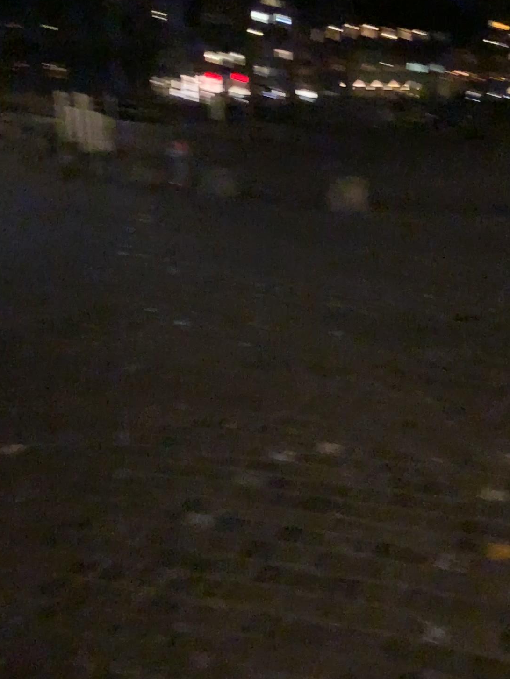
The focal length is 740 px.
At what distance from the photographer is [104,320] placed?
4618 millimetres

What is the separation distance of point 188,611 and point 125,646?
0.19 m

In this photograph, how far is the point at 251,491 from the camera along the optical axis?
2.57m

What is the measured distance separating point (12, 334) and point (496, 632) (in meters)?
3.37

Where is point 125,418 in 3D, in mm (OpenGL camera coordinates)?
(-556, -339, -3220)

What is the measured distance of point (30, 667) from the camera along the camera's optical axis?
5.94ft

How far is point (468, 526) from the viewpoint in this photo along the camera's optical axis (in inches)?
89.5

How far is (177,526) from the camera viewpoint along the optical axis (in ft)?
7.82

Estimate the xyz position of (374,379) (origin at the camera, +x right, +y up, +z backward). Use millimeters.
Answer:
(561, -191, -3488)

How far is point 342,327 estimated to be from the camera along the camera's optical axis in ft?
14.1

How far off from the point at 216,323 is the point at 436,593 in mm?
2708

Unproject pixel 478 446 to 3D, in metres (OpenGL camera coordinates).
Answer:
(0.84, -0.40, -2.77)

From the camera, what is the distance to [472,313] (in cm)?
445

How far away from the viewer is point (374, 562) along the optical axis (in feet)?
7.00

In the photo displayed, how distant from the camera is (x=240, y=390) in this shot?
3454mm
